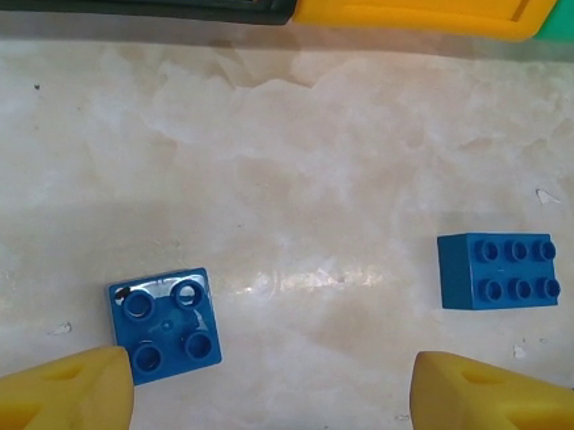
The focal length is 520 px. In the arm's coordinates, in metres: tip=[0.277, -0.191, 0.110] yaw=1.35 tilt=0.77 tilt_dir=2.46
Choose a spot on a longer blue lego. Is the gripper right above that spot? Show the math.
Longer blue lego: at (498, 270)
Going straight down, the gripper lands at: (173, 343)
Error right in the picture ≈ 0.136 m
Error up in the picture ≈ 0.026 m
Picture right, in the arm's axes = (cos(yaw), sin(yaw)) = (cos(1.35), sin(1.35)) = (0.219, 0.976)
Picture up, in the arm's axes = (-sin(yaw), cos(yaw)) = (-0.976, 0.219)
Move = error right × picture right + error up × picture up = 0.136 × (0.219, 0.976) + 0.026 × (-0.976, 0.219) = (0.004, 0.138) m
Goal = tip + move = (0.277, -0.191) + (0.004, 0.138) = (0.281, -0.053) m
Length of the move = √(0.004² + 0.138²) = 0.138 m
Lined up (within 0.02 m)? 0.138 ≥ 0.02, so no
